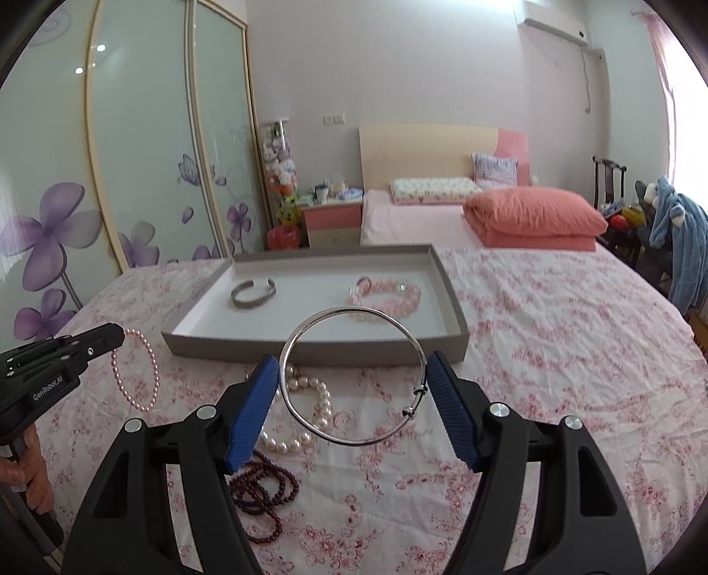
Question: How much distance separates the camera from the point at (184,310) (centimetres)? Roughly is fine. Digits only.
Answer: 30

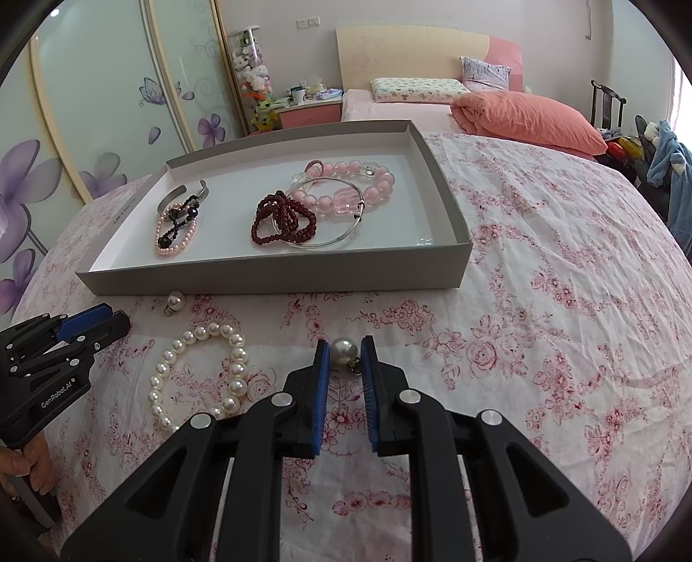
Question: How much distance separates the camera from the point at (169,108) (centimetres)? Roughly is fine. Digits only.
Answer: 102

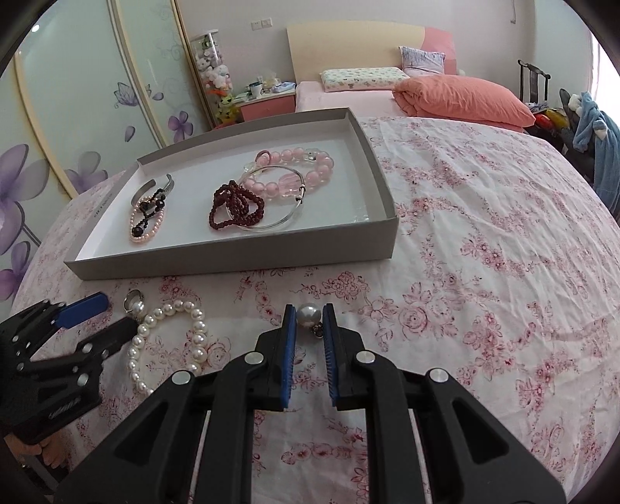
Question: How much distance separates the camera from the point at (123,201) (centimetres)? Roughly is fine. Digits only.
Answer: 26

